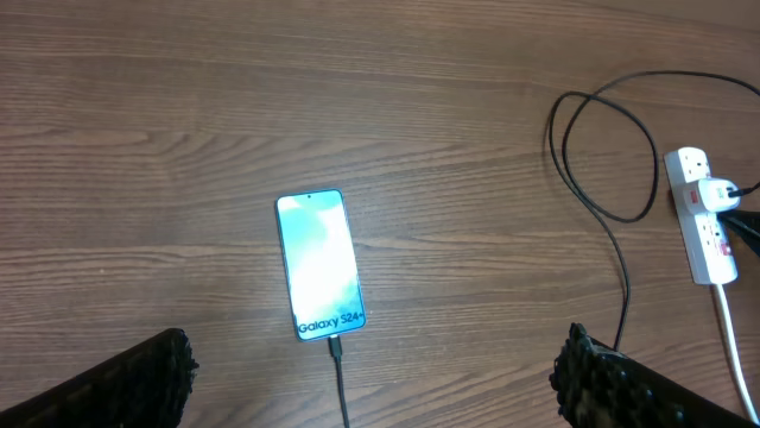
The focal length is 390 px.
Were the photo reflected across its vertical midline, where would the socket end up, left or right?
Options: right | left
left
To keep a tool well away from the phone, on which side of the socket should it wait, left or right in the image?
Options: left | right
right
